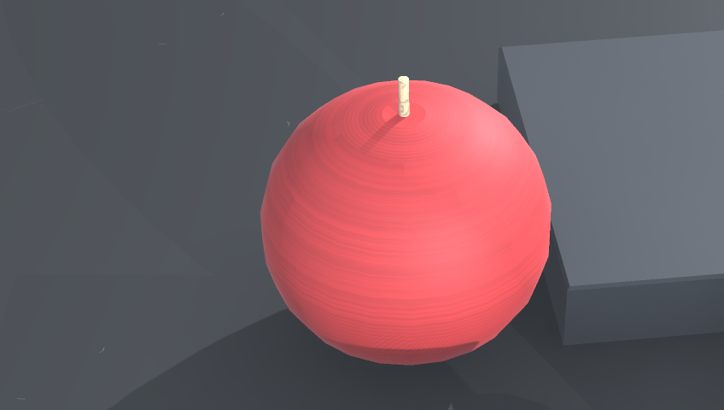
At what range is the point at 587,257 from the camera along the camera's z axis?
1.378 feet

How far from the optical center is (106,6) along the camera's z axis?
560 millimetres

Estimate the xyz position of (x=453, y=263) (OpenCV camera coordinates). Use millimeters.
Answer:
(21, 14, 379)

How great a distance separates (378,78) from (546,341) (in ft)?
0.425

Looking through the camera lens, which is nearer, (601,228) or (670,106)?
(601,228)

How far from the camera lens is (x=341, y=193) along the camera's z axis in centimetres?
38.1

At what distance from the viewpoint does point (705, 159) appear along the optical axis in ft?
1.477

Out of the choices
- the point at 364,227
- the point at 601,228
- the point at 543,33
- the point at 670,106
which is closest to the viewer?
the point at 364,227

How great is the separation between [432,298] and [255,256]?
3.46 inches

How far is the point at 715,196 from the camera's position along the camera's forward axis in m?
0.438

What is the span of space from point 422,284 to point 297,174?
4.1 centimetres

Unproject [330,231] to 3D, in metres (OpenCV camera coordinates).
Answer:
(-0.007, 0.006, 0.381)

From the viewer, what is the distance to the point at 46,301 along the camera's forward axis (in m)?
0.444

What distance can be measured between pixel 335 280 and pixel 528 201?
0.164ft

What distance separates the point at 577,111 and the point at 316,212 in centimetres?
11.6

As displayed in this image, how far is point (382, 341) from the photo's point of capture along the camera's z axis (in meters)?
0.391

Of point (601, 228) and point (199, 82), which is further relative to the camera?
point (199, 82)

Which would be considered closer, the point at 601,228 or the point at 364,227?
the point at 364,227

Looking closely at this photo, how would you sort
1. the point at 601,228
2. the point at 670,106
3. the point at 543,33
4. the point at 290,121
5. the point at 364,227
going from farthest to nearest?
the point at 543,33
the point at 290,121
the point at 670,106
the point at 601,228
the point at 364,227

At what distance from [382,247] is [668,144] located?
4.56 inches

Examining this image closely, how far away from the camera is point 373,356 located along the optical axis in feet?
1.309

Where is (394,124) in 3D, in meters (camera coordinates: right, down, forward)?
(0.008, -0.019, 0.388)

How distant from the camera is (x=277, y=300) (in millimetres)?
441
